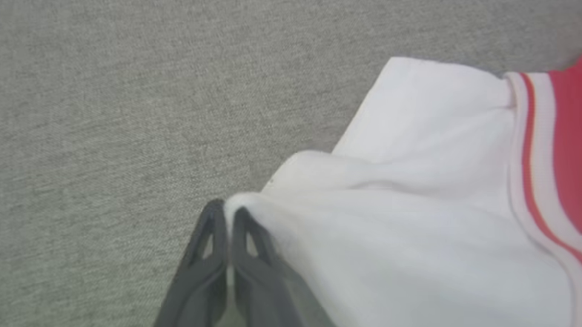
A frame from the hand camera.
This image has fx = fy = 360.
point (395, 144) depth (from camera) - 15 centimeters
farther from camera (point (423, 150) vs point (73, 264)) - point (423, 150)
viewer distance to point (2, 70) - 15 centimeters
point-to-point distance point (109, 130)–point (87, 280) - 6 centimeters
